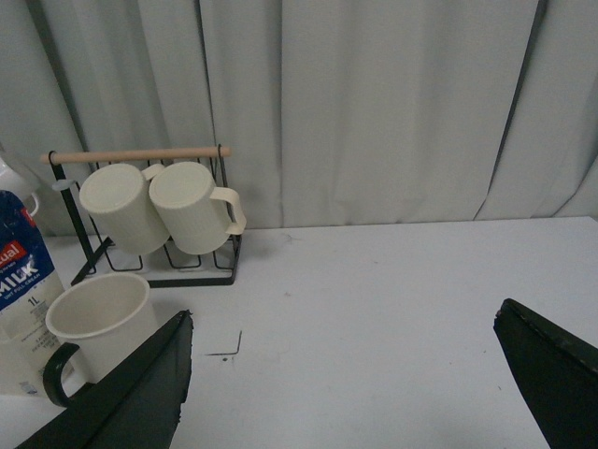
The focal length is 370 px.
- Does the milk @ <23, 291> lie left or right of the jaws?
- left
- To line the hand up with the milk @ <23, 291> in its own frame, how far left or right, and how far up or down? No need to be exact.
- left by 10 inches, down by 6 inches
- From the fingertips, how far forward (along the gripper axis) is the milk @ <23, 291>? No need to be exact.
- 7 inches
